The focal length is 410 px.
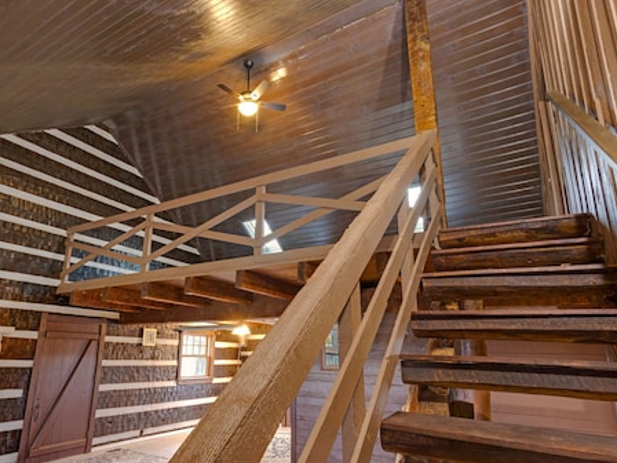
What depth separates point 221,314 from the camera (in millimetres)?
5117

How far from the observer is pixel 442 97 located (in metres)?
5.23

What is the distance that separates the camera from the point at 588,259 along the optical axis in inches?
91.9

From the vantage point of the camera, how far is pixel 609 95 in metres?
1.97

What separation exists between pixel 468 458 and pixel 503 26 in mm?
4703

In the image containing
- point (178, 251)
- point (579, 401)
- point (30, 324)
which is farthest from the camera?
point (178, 251)

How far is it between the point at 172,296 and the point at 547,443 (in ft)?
14.6

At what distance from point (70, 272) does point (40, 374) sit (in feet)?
4.47

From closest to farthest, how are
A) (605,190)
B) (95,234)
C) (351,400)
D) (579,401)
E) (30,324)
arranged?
1. (351,400)
2. (605,190)
3. (579,401)
4. (30,324)
5. (95,234)

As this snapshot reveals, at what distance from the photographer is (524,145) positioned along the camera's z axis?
17.5ft

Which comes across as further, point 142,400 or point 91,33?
point 142,400

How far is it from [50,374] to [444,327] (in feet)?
17.4

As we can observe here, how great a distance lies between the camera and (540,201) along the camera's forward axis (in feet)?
19.0

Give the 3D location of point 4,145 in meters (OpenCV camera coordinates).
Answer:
(-3.90, -1.10, 4.97)

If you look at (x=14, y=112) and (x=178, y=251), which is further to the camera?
(x=178, y=251)

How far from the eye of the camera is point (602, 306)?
7.12 feet

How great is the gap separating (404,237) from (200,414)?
747 centimetres

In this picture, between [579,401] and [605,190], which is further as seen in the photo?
[579,401]

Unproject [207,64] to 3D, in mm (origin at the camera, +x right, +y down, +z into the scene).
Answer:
(-1255, -2036, 5032)

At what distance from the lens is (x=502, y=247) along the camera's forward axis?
251 centimetres

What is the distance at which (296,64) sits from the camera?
214 inches

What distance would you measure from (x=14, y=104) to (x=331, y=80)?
3.65m

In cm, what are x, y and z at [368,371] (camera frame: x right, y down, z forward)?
(72, 175, 515)
